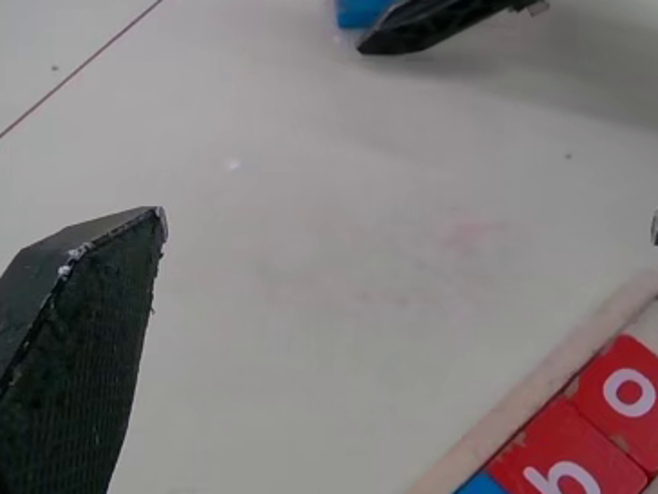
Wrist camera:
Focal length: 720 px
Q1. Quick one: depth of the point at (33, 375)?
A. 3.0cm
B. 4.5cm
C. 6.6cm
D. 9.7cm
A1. C.

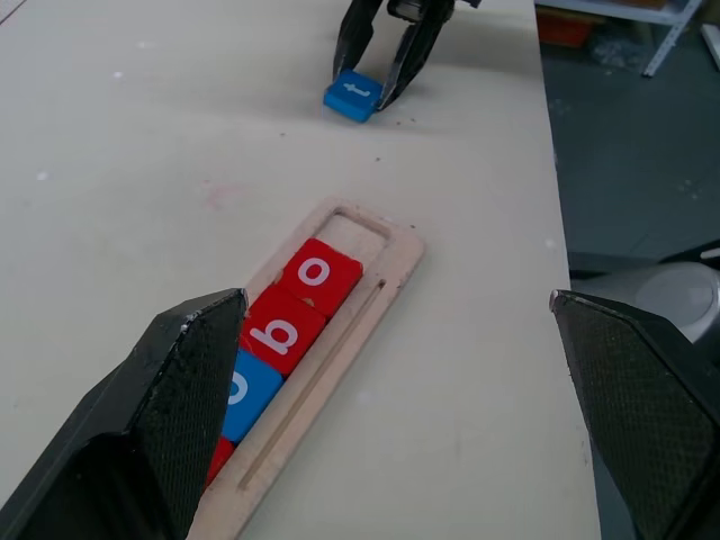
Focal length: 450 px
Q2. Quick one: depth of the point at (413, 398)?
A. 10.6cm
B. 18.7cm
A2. B.

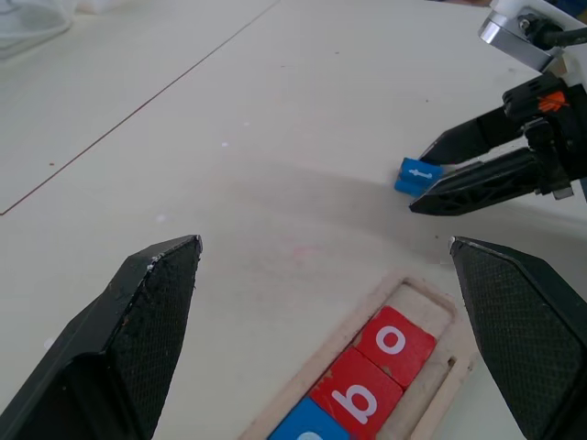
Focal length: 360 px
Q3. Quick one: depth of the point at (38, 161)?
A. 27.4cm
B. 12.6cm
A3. A.

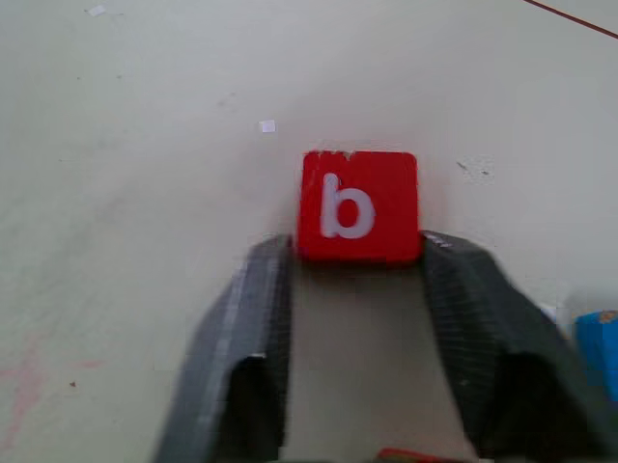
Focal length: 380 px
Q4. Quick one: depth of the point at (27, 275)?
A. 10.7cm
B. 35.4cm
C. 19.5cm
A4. A.

